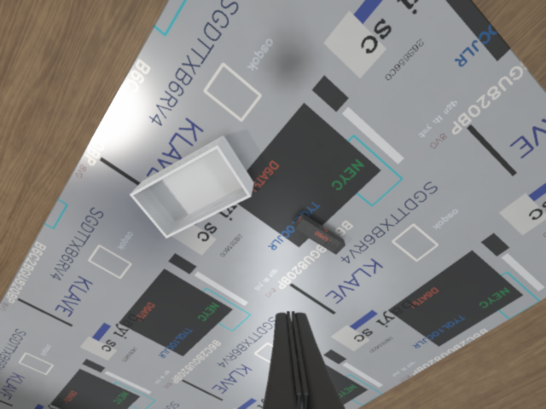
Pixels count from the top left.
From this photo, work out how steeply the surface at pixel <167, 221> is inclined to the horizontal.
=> Approximately 90 deg
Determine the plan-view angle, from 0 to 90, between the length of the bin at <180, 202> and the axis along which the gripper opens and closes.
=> Approximately 30 deg
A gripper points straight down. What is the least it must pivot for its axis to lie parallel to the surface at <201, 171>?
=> Approximately 90 deg
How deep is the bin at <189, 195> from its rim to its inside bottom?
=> Approximately 0.036 m
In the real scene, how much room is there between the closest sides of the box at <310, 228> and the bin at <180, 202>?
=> Approximately 0.076 m
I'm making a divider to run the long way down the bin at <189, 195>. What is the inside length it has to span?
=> Approximately 0.119 m
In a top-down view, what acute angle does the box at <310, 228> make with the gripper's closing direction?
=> Approximately 34 deg
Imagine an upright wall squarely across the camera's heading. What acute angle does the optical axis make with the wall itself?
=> Approximately 28 deg
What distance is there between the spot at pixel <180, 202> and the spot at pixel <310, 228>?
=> Approximately 0.172 m
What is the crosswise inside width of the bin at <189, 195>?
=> Approximately 0.064 m
